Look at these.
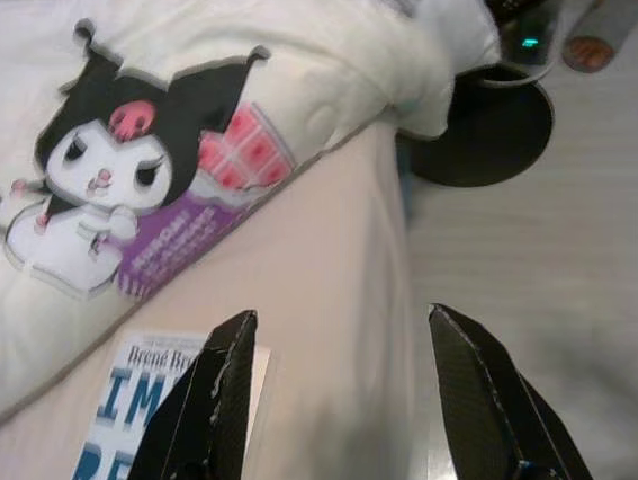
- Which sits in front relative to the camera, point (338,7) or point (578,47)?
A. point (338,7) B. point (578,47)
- A.
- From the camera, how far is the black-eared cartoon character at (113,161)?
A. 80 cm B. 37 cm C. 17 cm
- B.
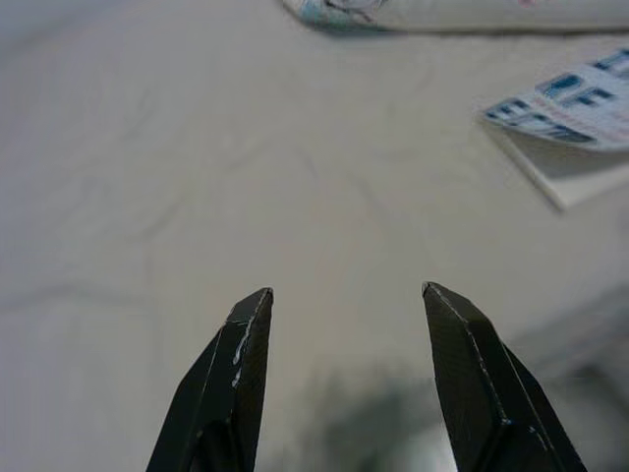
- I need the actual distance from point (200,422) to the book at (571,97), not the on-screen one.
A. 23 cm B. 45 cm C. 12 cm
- B.
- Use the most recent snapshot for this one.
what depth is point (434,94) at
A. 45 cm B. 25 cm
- A.
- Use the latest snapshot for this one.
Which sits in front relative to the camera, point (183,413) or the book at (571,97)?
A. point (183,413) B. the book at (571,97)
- A.
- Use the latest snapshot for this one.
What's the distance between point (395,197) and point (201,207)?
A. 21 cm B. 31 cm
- A.
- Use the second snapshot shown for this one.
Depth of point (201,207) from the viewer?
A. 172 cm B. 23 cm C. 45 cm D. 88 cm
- C.
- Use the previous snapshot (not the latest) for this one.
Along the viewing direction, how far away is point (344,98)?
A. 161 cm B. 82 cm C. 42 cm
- C.
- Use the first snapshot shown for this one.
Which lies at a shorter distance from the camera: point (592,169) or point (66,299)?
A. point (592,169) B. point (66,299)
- B.
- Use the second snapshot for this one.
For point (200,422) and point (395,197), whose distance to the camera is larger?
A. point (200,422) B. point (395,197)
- B.
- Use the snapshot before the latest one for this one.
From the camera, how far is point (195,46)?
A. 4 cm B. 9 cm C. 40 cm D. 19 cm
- C.
